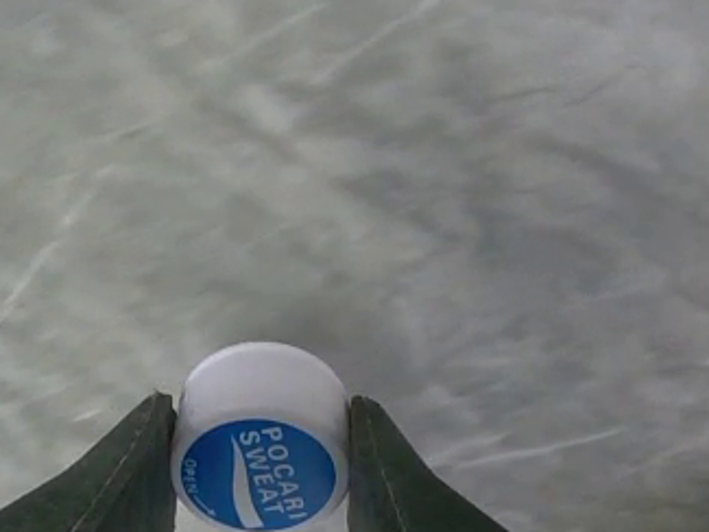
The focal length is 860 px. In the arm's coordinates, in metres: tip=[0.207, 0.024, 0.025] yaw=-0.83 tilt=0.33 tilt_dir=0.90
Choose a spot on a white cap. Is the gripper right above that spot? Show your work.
White cap: pixel (262, 408)
Where the gripper would land: (260, 413)
Error right in the image: about 0.003 m
Error up in the image: about 0.014 m
Image right, in the arm's axes = (cos(yaw), sin(yaw)) = (cos(-0.83), sin(-0.83)) = (0.675, -0.738)
Image up, in the arm's axes = (-sin(yaw), cos(yaw)) = (0.738, 0.675)
Move = error right * image right + error up * image up = 0.003 * (0.675, -0.738) + 0.014 * (0.738, 0.675) = (0.012, 0.007) m
Target = tip + move = (0.207, 0.024) + (0.012, 0.007) = (0.219, 0.031) m
Distance to move = sqrt(0.012^2 + 0.007^2) = 0.014 m
Lined up (within 0.02 m)? 0.014 < 0.02, so yes
